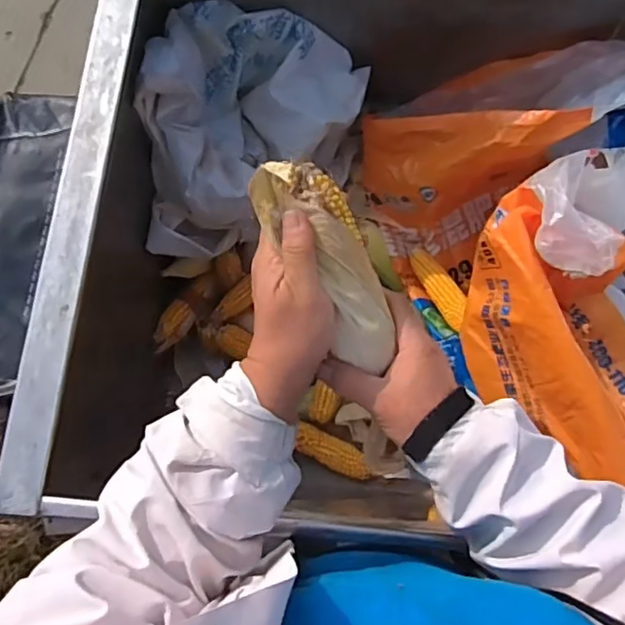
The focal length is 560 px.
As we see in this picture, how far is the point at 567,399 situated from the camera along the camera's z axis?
65.5 cm

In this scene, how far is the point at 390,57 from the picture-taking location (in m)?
0.93

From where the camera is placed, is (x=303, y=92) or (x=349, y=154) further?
(x=349, y=154)

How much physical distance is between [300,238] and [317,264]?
0.93 inches

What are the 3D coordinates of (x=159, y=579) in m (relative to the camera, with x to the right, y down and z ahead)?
(-0.094, 0.165, 0.372)

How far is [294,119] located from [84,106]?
0.35 metres

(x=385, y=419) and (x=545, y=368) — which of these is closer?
(x=385, y=419)

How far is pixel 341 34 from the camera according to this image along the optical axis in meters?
0.88

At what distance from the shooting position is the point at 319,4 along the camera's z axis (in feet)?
2.72

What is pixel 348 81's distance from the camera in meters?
0.90

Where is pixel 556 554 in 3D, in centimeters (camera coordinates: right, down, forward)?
(16.3, 16.0, 38.5)

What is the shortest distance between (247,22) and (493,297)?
0.55m

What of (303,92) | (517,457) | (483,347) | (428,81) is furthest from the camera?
(428,81)

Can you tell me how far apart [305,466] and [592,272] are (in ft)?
1.83

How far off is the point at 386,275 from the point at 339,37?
0.41 metres

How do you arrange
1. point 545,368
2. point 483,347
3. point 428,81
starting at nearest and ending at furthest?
point 545,368, point 483,347, point 428,81

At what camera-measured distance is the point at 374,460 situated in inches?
19.26

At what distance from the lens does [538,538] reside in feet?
1.30

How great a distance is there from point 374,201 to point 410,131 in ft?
0.49

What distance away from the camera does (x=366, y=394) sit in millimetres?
432

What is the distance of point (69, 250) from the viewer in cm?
59.0

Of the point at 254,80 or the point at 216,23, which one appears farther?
the point at 254,80

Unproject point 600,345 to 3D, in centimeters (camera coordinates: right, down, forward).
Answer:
(39.0, 4.4, 75.2)
